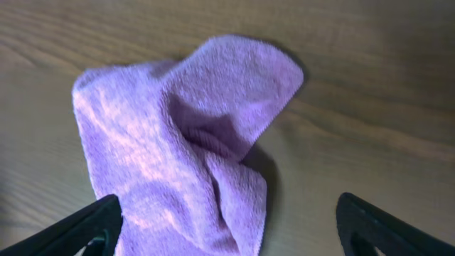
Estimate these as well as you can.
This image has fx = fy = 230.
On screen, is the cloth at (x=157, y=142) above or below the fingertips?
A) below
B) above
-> B
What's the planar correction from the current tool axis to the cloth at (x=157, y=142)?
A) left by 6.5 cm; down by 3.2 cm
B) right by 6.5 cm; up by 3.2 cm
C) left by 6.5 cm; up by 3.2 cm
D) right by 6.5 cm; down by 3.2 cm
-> A
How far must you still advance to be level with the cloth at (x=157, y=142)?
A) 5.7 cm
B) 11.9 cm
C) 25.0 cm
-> B
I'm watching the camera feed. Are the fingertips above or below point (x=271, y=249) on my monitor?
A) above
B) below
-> A
